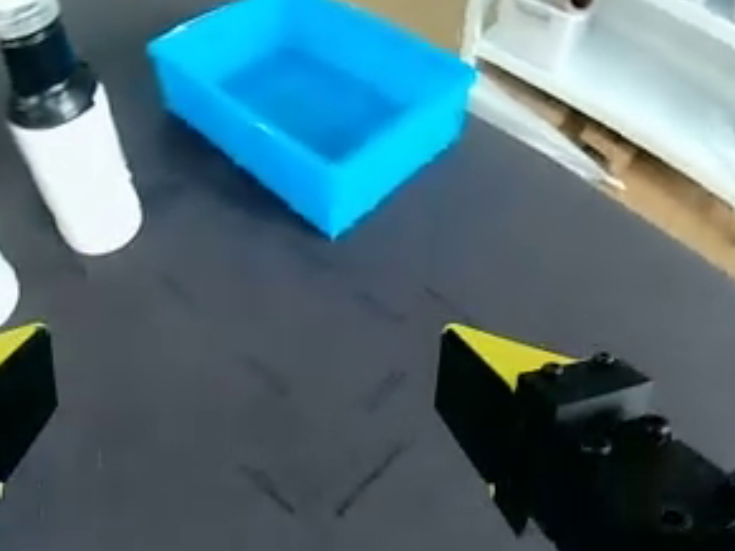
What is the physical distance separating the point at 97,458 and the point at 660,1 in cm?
144.5

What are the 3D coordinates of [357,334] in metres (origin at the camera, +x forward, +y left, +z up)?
(0.341, 0.006, -0.038)

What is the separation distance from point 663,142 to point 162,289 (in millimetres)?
1505

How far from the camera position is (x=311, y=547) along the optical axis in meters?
0.264

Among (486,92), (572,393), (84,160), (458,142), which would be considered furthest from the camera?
(486,92)

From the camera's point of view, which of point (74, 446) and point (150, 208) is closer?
point (74, 446)

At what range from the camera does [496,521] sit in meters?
0.281

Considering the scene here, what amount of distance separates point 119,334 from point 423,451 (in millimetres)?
201

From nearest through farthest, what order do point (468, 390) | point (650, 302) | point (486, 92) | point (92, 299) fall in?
point (468, 390) < point (92, 299) < point (650, 302) < point (486, 92)

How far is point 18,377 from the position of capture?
0.289 ft

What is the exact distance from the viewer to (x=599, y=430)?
74mm

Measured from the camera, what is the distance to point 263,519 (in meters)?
0.270

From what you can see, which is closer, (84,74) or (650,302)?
(84,74)

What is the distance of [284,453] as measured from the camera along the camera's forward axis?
29.3cm

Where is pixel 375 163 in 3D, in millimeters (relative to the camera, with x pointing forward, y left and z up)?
(352, -5, 74)

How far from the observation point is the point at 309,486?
28.4cm

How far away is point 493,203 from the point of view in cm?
41.0

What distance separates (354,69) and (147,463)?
1.249ft

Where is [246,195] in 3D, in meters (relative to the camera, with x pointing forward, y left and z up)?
(0.398, 0.092, 0.060)

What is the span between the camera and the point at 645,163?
154.1 centimetres

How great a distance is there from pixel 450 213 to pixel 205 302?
190 mm

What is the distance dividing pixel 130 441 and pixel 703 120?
1792 mm

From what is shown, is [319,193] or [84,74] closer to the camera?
[84,74]
